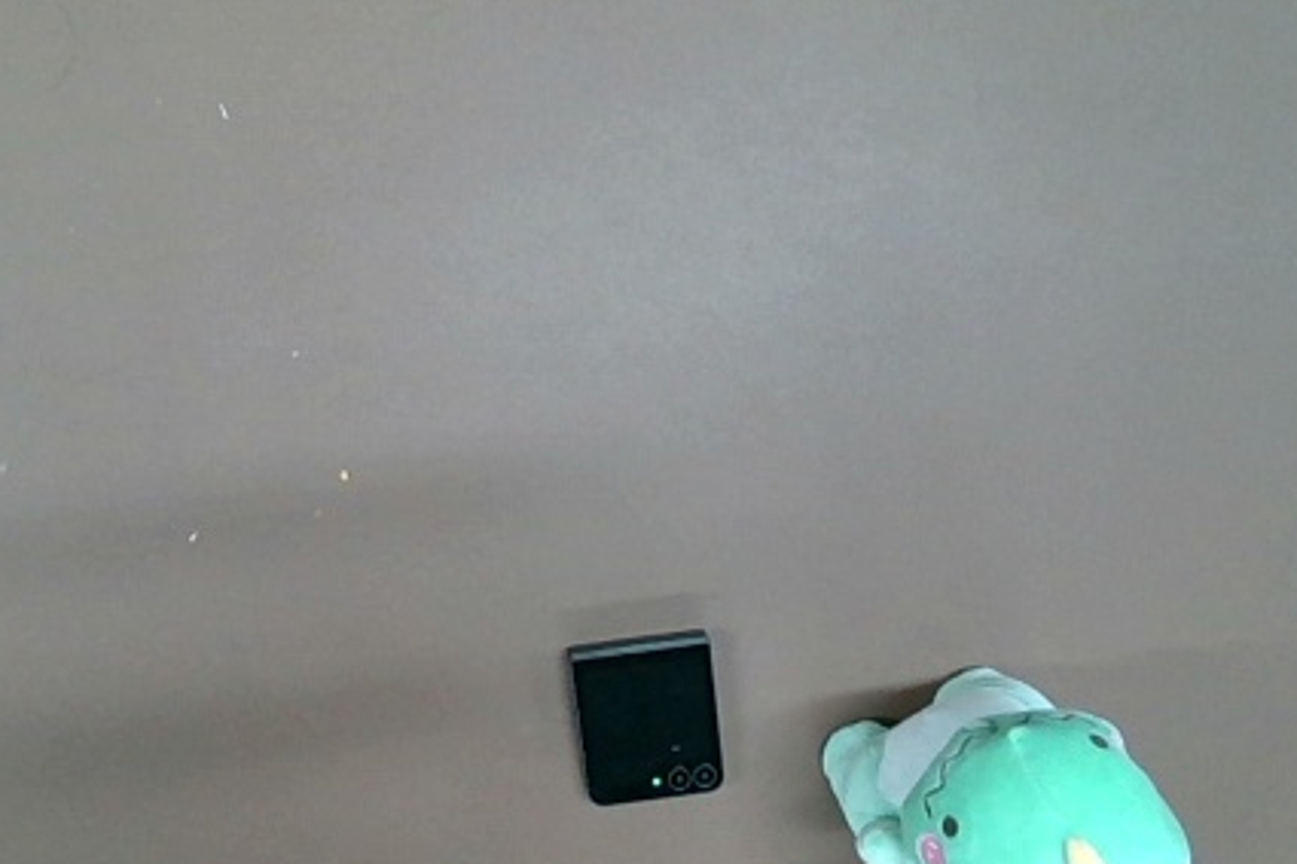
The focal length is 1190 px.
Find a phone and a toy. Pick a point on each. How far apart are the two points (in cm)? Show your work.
Phone: at (642, 691), depth ≈ 59.5 cm
Toy: at (1008, 804), depth ≈ 44.8 cm
Offset across the image ≈ 13.3 cm
Depth offset = 59.5 − 44.8 = 14.7 cm
Total distance = √(offset across the image² + depth offset²) = √(13.3² + 14.7²) = 19.8 cm
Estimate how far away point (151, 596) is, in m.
0.590
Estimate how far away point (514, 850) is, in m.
0.620
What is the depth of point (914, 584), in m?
0.597
